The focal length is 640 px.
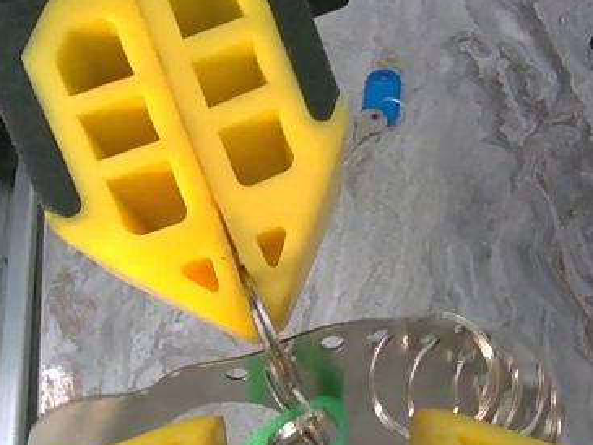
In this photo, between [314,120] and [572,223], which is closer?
[314,120]

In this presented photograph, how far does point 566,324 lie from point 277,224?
0.807 ft

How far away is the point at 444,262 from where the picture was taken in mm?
324

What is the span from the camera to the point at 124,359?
29.7cm

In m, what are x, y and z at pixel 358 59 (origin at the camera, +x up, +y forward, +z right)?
(0.107, 0.413, 0.041)

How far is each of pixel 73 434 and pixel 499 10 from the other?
379 mm

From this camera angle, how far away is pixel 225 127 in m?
0.10

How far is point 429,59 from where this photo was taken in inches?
16.23

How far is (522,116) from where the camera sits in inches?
15.05

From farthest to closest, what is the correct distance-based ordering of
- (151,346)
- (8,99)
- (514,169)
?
(514,169)
(151,346)
(8,99)

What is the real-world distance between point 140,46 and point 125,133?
0.01 metres

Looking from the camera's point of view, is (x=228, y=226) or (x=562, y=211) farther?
(x=562, y=211)

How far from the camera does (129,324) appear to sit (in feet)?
1.01

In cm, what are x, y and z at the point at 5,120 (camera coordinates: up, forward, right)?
(1.6, 10.0, -4.5)

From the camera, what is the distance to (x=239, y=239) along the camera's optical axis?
10.2 centimetres

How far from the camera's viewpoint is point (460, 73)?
0.41 m

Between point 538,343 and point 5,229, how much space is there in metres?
0.28

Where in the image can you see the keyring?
[465, 374]

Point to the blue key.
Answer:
[379, 99]
